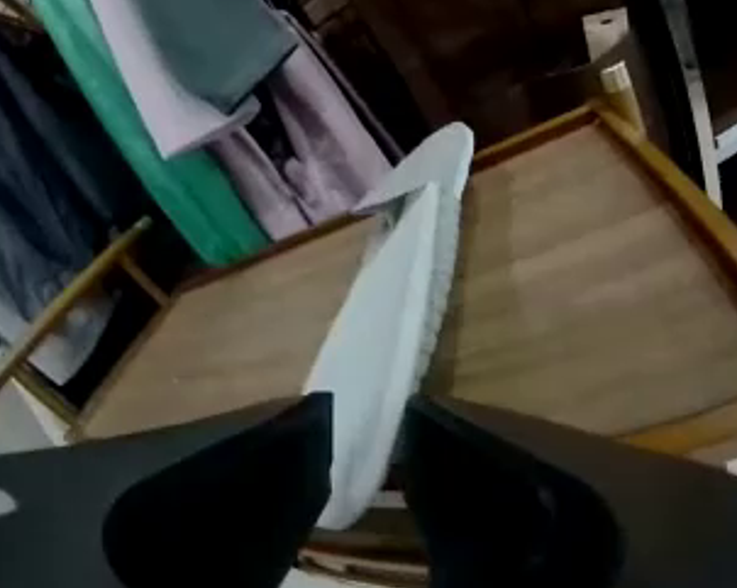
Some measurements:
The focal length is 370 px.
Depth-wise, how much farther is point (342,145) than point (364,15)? About 10.6 centimeters.
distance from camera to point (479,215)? About 28.0 centimeters.
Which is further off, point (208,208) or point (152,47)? Point (208,208).
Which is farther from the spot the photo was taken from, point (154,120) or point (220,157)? Point (220,157).
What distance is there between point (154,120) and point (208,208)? About 14.3 centimeters.
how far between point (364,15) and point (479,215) About 27.7 centimeters.
